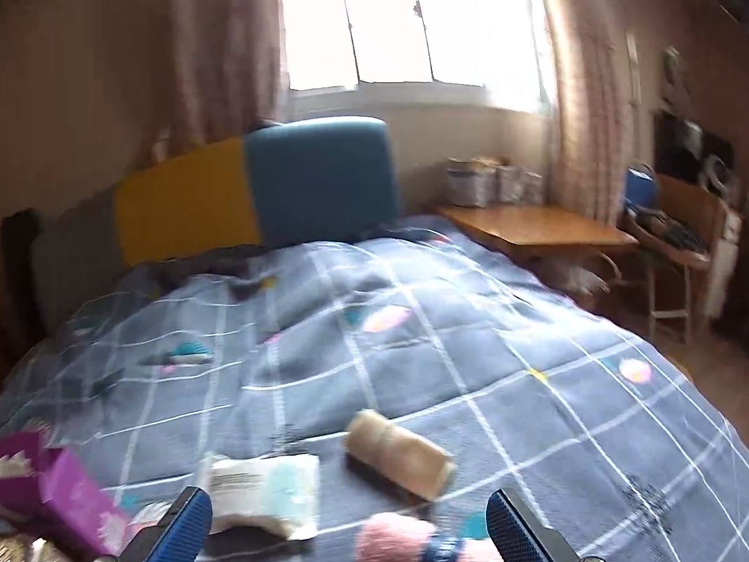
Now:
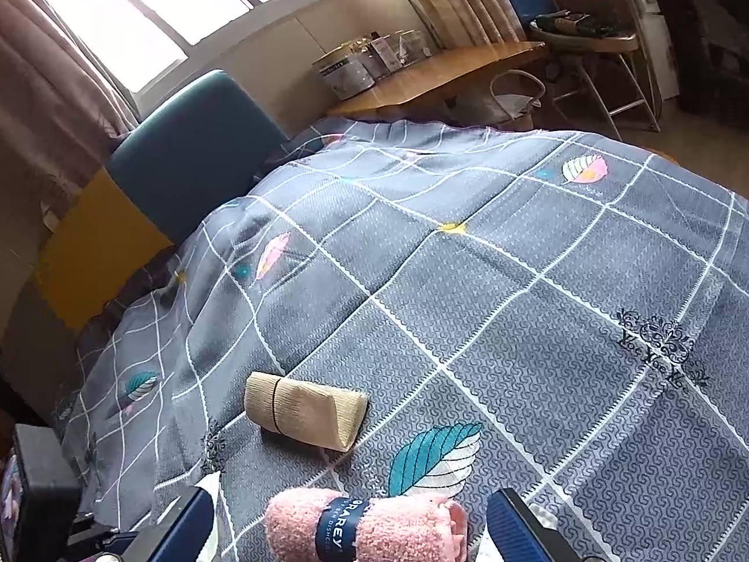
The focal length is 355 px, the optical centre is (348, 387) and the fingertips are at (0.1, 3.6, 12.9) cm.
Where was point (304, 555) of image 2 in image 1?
out of view
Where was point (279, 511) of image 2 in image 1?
[388, 526]
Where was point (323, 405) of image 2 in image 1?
[436, 461]
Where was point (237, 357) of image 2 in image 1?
[332, 386]
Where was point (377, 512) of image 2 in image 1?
[474, 547]
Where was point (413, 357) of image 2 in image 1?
[493, 454]
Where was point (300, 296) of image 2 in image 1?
[406, 365]
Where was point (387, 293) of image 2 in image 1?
[481, 399]
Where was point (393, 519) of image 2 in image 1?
[488, 553]
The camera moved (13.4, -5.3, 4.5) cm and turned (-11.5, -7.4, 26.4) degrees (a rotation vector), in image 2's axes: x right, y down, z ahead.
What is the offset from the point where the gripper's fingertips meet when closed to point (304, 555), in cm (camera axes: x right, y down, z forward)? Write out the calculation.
Same point in image 1: out of view, so can't triangulate
Depth ~ 19.1 cm
Right of the camera ~ -2.6 cm
Down from the camera ~ 9.9 cm
From the fingertips = (right, down, depth) - fingertips = (-2.6, 9.9, 19.1) - (0.1, 3.6, 12.9) = (-2.7, 6.3, 6.2) cm
Would closing now pinch that exact spot? no
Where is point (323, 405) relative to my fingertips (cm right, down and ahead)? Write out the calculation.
Same point in image 1: (436, 461)
Lens distortion: small
Without the rotation = (436, 461) rotated by (11.5, 7.4, -26.4) degrees = (493, 334)
Parallax in x = 493 - 323 = 170 px
Pixels from centre = 493 - 348 = 145 px
Depth = (focal length * move right - pixels from centre * move ahead) / parallax = (355 * 13.4 - 145 * 4.5) / 170 = (4757 - 652.5) / 170 = 4104.5 / 170 = 24.1 cm
Right of the camera = (x - centre x) * depth / focal length = (323 - 348) * 24.1 / 355 = -1.7 cm
Down from the camera = (y - centre y) * depth / focal length = (405 - 387) * 24.1 / 355 = 1.2 cm
From the fingertips = (right, down, depth) - fingertips = (-1.7, 1.2, 24.1) - (0.1, 3.6, 12.9) = (-1.8, -2.4, 11.2) cm
Would closing now pinch that exact spot? no
